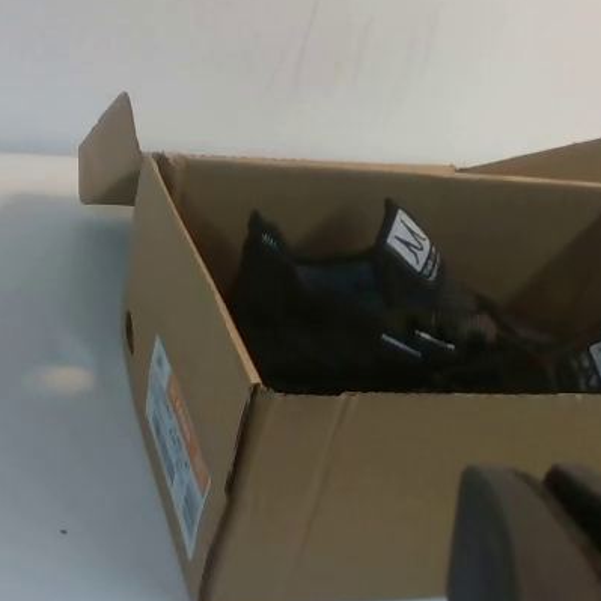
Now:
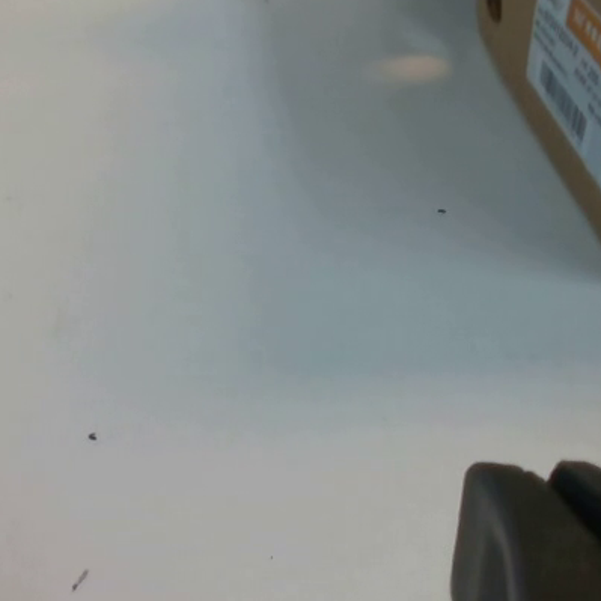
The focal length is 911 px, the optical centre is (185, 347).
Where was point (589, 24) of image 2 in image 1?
[178, 402]
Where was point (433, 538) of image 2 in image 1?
out of view
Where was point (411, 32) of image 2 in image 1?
[70, 341]
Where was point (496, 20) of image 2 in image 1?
[130, 350]
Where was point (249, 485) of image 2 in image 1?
out of view
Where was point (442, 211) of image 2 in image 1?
[64, 532]
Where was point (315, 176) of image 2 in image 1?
out of view
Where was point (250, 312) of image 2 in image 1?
out of view
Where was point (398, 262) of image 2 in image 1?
[19, 584]
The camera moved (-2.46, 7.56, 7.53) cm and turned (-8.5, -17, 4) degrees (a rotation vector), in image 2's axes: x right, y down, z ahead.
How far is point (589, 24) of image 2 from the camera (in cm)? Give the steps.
Same point in image 1: (178, 402)
Lens distortion: small
Corrected for the turn = (178, 402) rotated by (8.5, 17, -4) degrees = (456, 256)
Parallax in y = 256 - 24 = 232 px
Pixels from centre = 256 - 347 = -91 px
Depth = (focal length · move down - pixels from centre · move ahead) / parallax = (911 · 7.56 - (-91) · 7.53) / 232 = (6887.16 - (-685.23)) / 232 = 7572.39 / 232 = 32.6 cm
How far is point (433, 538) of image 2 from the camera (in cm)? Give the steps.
Same point in image 1: out of view, so can't triangulate
Estimated depth ≈ 25.5 cm
